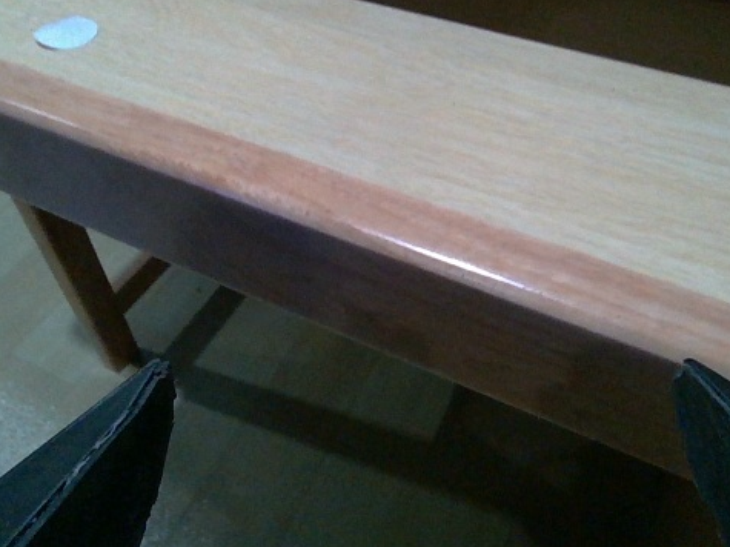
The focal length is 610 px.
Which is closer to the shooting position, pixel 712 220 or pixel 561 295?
pixel 561 295

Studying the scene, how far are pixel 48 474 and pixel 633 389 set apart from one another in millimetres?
110

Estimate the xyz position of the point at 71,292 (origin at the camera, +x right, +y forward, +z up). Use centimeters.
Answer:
(-38.9, 81.2, -2.5)

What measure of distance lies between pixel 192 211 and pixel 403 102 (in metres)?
0.09

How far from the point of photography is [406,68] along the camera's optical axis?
22.5 centimetres

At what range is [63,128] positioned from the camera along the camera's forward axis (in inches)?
6.65

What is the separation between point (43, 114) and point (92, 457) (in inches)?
5.12

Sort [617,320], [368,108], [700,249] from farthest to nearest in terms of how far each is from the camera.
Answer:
[368,108]
[700,249]
[617,320]

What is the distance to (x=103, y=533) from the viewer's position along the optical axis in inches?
3.19

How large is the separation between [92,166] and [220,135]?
3.9 cm

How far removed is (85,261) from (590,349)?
30.90 inches

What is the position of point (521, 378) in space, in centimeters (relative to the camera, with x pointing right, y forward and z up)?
(3.7, 14.5, -2.5)

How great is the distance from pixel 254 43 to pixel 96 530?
0.651 feet

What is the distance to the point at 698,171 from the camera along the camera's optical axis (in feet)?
0.62

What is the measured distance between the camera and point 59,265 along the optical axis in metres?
0.78

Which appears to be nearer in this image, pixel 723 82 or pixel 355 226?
pixel 355 226

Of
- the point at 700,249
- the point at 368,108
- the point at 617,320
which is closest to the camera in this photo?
the point at 617,320

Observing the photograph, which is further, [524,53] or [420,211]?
[524,53]

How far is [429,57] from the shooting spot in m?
0.23

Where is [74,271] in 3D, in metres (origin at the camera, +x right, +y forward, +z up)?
(-0.376, 0.792, 0.003)

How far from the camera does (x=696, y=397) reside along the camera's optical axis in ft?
0.32

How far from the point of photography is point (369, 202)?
14.7cm

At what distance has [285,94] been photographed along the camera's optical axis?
21.4cm
